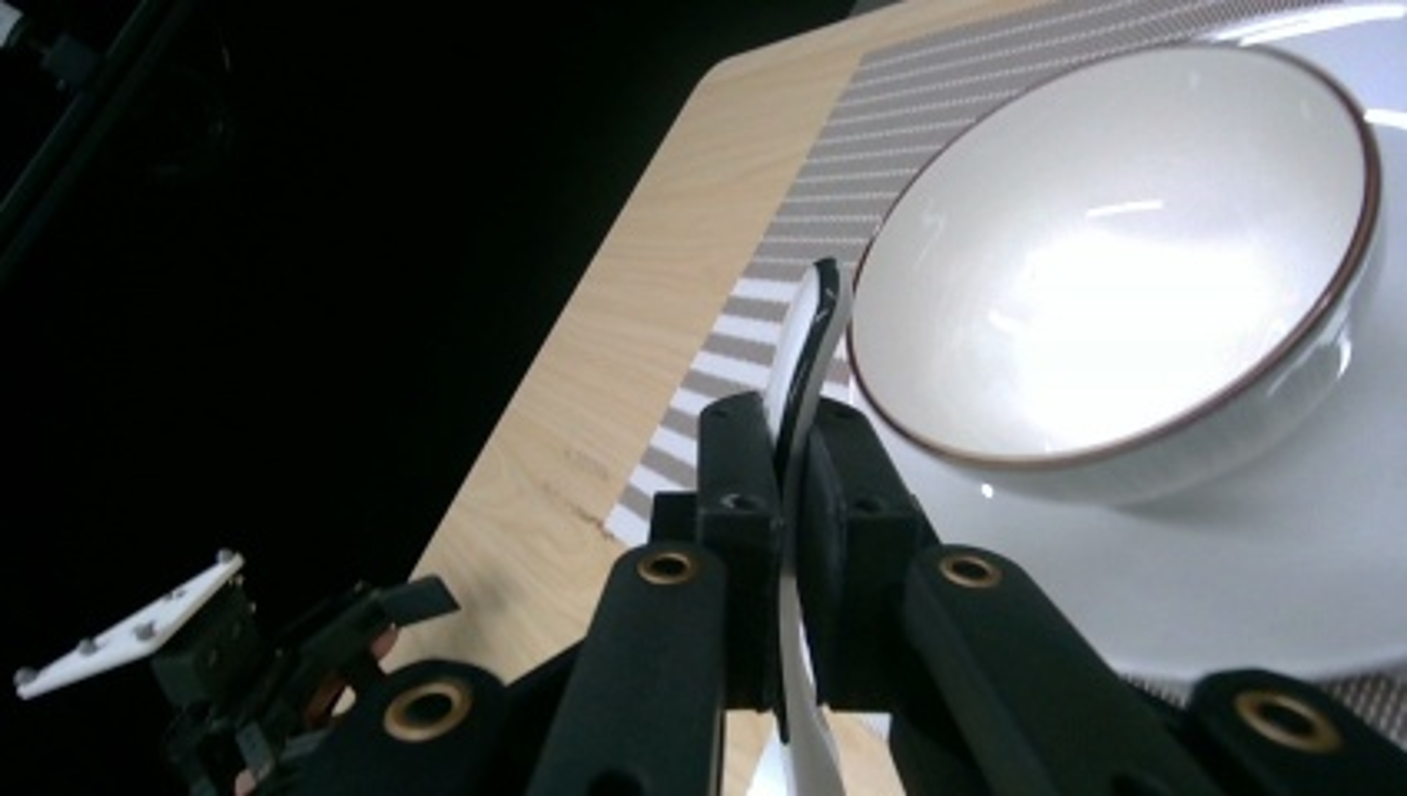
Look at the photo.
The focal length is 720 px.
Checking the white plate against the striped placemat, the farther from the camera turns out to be the striped placemat.
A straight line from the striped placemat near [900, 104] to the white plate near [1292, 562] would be 27.3 centimeters long.
